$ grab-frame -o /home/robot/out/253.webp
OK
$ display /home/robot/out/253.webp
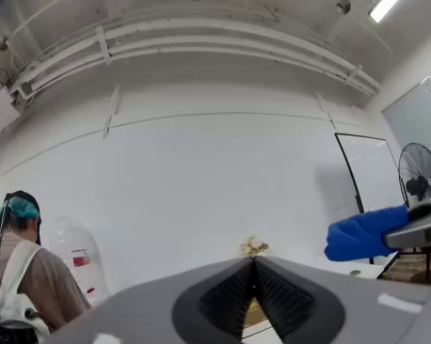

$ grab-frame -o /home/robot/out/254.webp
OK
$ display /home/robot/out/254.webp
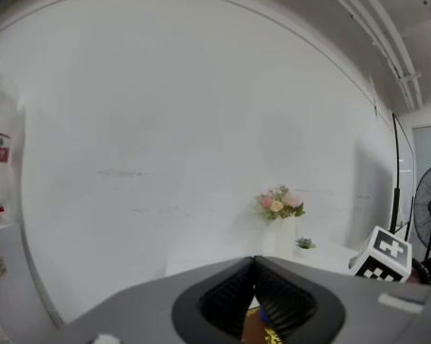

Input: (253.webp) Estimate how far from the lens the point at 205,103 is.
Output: Approximately 1.37 m
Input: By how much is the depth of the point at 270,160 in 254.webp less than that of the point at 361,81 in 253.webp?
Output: 0.85 m
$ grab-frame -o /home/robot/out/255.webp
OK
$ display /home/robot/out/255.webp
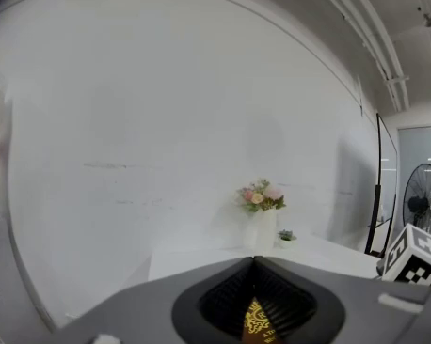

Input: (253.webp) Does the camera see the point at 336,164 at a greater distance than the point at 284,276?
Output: Yep
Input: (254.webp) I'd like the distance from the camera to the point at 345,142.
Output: Approximately 0.73 m
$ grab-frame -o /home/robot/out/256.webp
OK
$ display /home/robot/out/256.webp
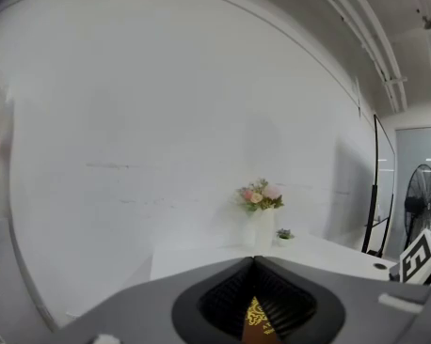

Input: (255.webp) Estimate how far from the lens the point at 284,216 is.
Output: Approximately 0.66 m
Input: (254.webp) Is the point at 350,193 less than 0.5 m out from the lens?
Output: Nope
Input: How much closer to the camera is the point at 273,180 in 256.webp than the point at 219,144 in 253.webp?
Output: 0.52 m
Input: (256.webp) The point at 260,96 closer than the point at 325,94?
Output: Yep
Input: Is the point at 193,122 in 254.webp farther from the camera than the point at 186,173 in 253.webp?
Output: Nope
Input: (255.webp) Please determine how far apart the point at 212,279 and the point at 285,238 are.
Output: Approximately 0.65 m
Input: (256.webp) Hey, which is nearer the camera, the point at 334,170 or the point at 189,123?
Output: The point at 189,123
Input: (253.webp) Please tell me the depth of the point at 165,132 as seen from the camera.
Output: Approximately 1.20 m
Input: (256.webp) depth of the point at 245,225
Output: Approximately 0.61 m
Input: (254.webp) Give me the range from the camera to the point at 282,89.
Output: Approximately 0.63 m
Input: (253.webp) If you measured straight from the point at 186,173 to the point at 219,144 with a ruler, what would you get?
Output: Approximately 0.36 m
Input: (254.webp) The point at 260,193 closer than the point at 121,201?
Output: Nope
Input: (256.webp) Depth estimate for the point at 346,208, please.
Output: Approximately 0.96 m
